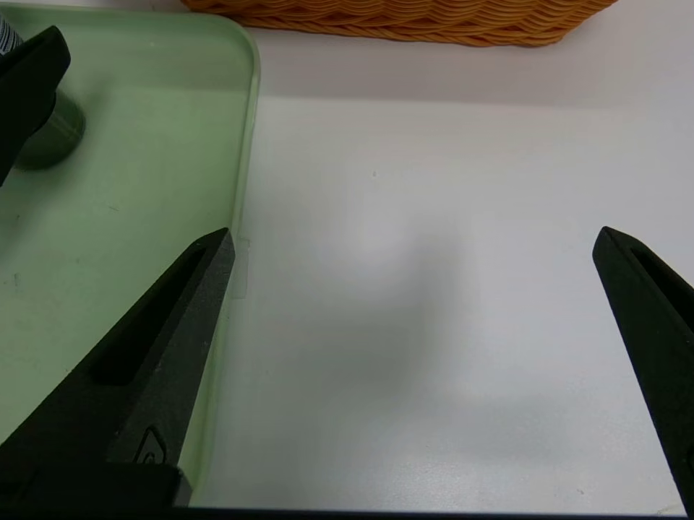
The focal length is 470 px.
Range to the point at <689, 87>? 10.5 inches
How much distance separates the camera from the point at <552, 354>? 8.8 inches
Is the point at <193, 264> further away from the camera than the point at <191, 438>? Yes or no? no
